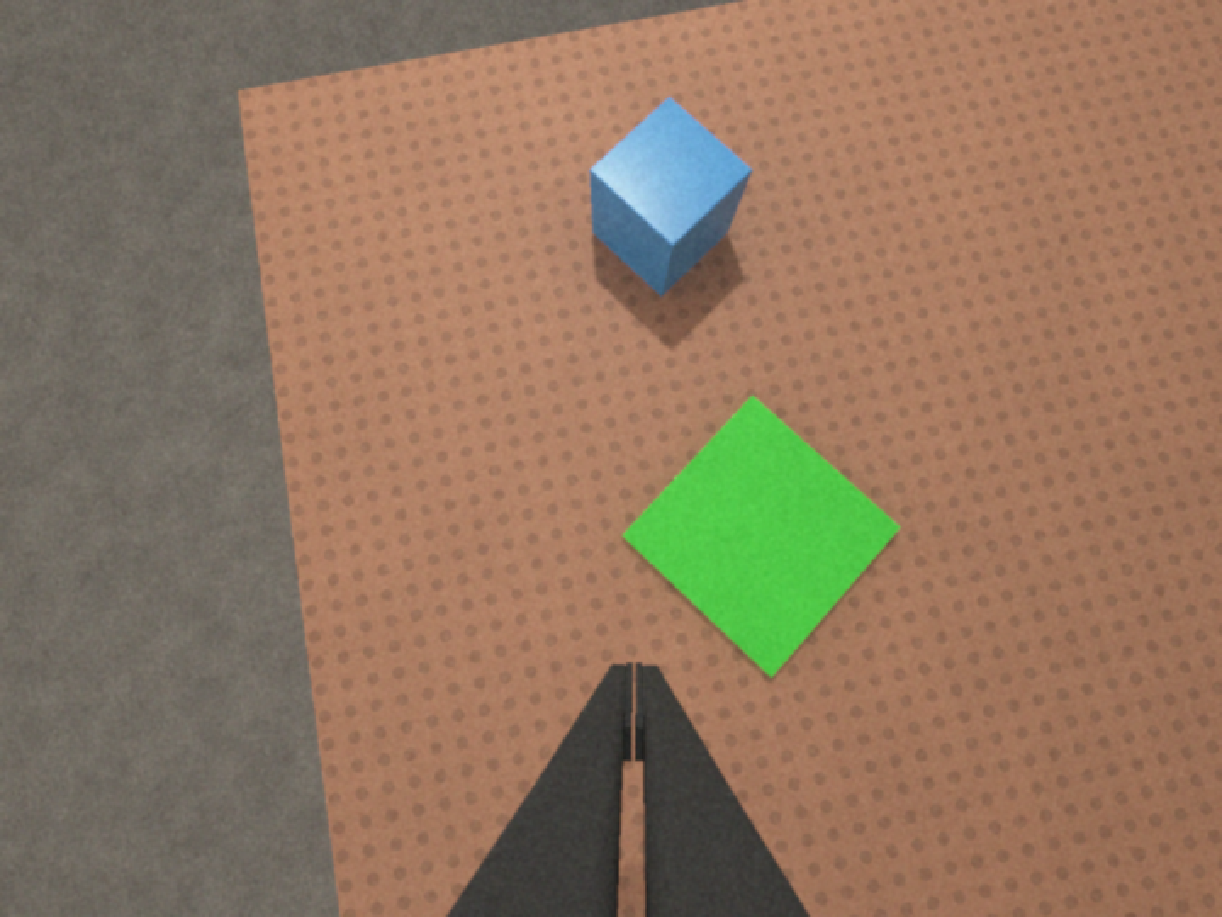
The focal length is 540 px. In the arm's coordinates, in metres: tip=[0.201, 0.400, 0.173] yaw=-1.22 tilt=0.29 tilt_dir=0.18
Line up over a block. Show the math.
Block: pixel (666, 196)
Spot straight below the gripper: (623, 616)
Error right in the image: about 0.014 m
Error up in the image: about 0.181 m
Image right, in the arm's axes = (cos(yaw), sin(yaw)) = (cos(-1.22), sin(-1.22)) = (0.344, -0.939)
Image up, in the arm's axes = (-sin(yaw), cos(yaw)) = (0.939, 0.344)
Move = error right * image right + error up * image up = 0.014 * (0.344, -0.939) + 0.181 * (0.939, 0.344) = (0.175, 0.049) m
Target = tip + move = (0.201, 0.400) + (0.175, 0.049) = (0.376, 0.449) m
Length of the move = sqrt(0.175^2 + 0.049^2) = 0.182 m
Already lined up (within 0.02 m)? 0.182 >= 0.02, so no
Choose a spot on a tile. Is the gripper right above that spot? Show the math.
Tile: pixel (761, 534)
Spot straight below the gripper: (623, 616)
Error right in the image: about 0.065 m
Error up in the image: about 0.040 m
Image right, in the arm's axes = (cos(yaw), sin(yaw)) = (cos(-1.22), sin(-1.22)) = (0.344, -0.939)
Image up, in the arm's axes = (-sin(yaw), cos(yaw)) = (0.939, 0.344)
Move = error right * image right + error up * image up = 0.065 * (0.344, -0.939) + 0.040 * (0.939, 0.344) = (0.060, -0.047) m
Target = tip + move = (0.201, 0.400) + (0.060, -0.047) = (0.261, 0.353) m
Length of the move = sqrt(0.060^2 + (-0.047)^2) = 0.076 m
Lined up (within 0.02 m)? 0.076 >= 0.02, so no
